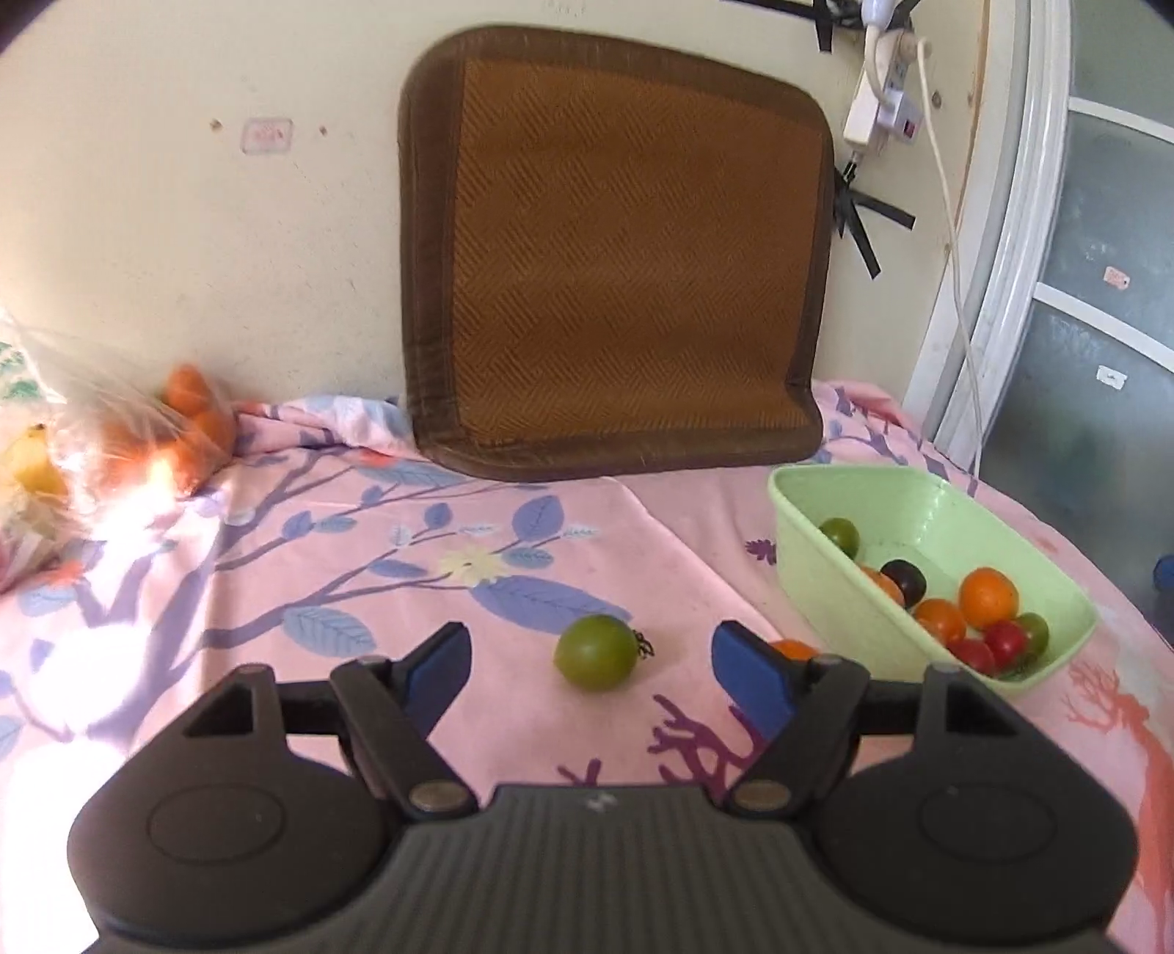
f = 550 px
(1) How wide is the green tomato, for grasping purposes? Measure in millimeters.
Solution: 28 mm.
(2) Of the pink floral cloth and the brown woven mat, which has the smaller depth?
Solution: The pink floral cloth.
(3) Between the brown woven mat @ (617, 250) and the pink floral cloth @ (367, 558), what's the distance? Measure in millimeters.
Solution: 275 mm.
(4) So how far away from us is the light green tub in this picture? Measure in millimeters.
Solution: 219 mm.
